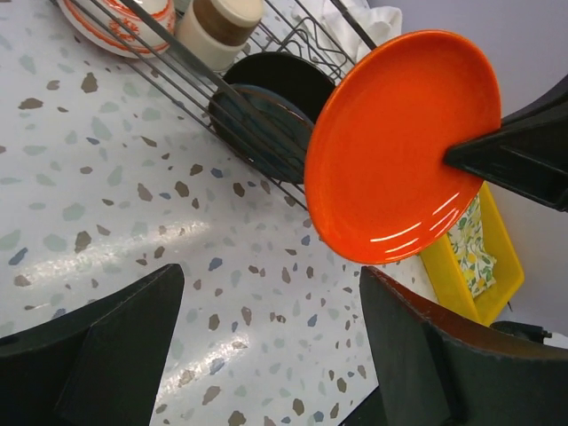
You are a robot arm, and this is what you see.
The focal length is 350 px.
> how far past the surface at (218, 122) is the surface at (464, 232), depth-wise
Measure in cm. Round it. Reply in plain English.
The distance from the camera to the surface at (464, 232) exceeds that to the surface at (218, 122) by 23 centimetres.
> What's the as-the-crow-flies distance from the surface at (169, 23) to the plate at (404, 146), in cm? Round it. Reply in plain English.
Taking depth into account, the surface at (169, 23) and the plate at (404, 146) are 28 centimetres apart.
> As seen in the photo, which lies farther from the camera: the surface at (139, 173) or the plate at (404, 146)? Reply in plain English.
Of the pair the surface at (139, 173) and the plate at (404, 146), the one farther out is the surface at (139, 173).
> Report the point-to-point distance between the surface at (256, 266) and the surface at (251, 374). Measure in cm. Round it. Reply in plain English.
The segment joining the surface at (256, 266) and the surface at (251, 374) has a length of 12 centimetres.
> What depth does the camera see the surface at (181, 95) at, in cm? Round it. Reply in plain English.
The picture puts the surface at (181, 95) at a depth of 41 centimetres.
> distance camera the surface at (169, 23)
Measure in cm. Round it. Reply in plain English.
The camera sees the surface at (169, 23) at a depth of 36 centimetres.
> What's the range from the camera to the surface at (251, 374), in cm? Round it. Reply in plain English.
From the viewpoint of this photo, the surface at (251, 374) is 36 centimetres away.
